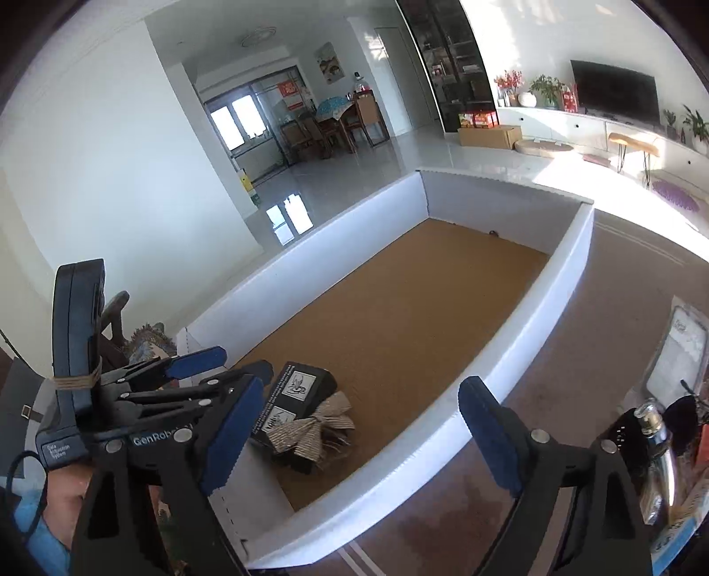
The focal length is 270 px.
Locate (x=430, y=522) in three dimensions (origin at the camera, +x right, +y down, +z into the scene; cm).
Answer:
(6.1, 19.0, 17.4)

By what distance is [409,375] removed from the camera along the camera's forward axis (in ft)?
0.944

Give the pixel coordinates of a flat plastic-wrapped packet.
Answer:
(683, 350)

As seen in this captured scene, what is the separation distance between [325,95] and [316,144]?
45.24 inches

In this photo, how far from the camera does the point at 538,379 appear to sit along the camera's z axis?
0.230 meters

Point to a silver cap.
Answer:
[656, 426]

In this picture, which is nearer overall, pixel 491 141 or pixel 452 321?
pixel 452 321

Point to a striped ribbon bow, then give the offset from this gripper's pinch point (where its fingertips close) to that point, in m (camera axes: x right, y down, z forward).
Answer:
[310, 432], offset (-0.050, 0.091, 0.115)

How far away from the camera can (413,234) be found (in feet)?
1.599

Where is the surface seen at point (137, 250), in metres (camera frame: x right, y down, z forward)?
(-1.625, -0.385, 1.463)

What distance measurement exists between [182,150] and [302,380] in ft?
6.568

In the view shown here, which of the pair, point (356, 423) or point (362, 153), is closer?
point (356, 423)

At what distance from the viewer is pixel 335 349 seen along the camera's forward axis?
35.2 centimetres

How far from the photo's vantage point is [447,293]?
0.353 meters

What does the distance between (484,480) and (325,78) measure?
19.074 feet

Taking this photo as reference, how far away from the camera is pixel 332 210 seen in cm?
234.5

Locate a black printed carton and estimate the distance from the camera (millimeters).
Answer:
[295,395], 275 millimeters

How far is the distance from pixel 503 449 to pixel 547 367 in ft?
0.757

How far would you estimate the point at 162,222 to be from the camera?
1523 mm

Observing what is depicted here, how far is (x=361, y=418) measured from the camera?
0.885 feet

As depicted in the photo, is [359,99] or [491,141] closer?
[491,141]

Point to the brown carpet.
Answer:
[621, 288]
